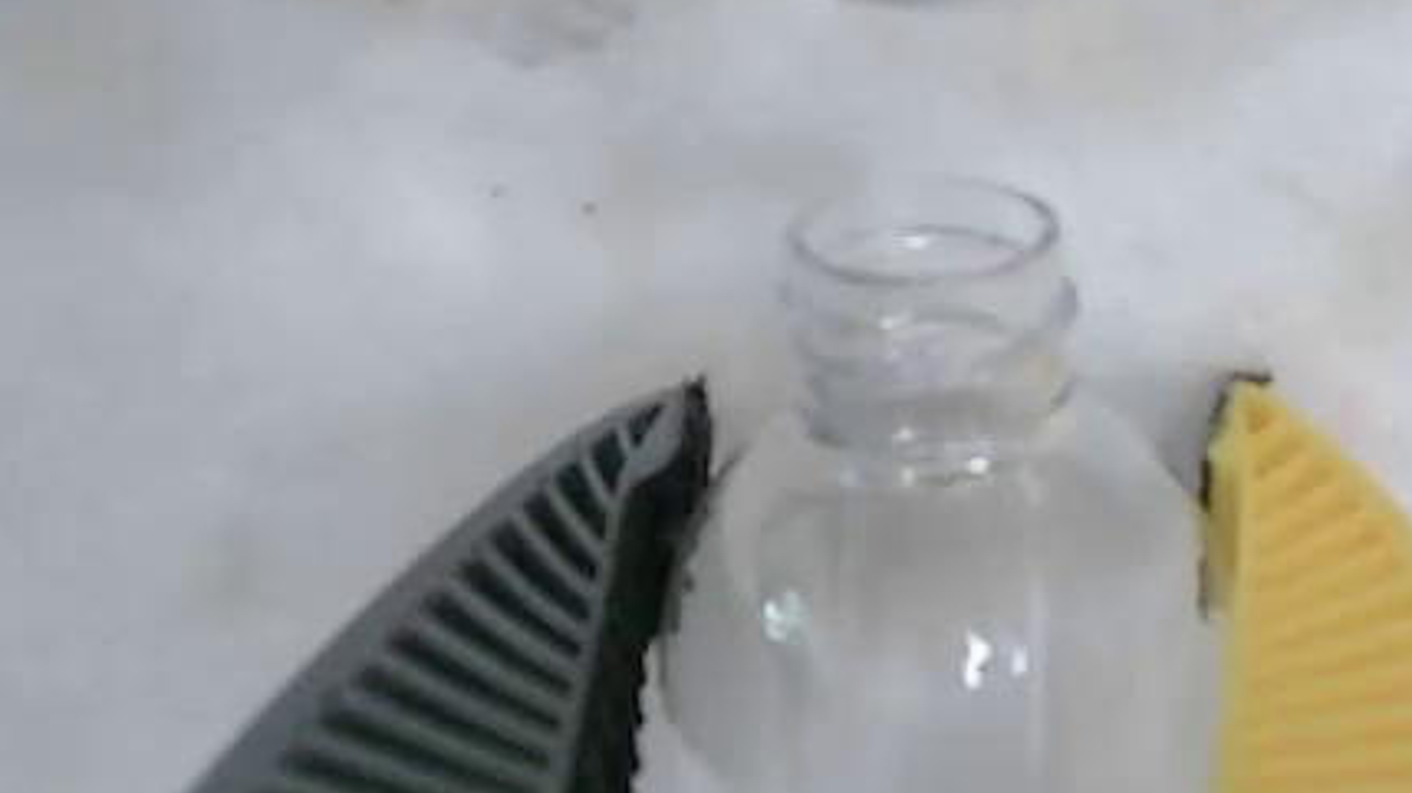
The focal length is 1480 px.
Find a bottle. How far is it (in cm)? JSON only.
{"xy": [942, 649], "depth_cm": 10.4}
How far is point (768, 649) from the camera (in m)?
0.107
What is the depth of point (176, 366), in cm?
13.2
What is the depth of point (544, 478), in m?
0.111
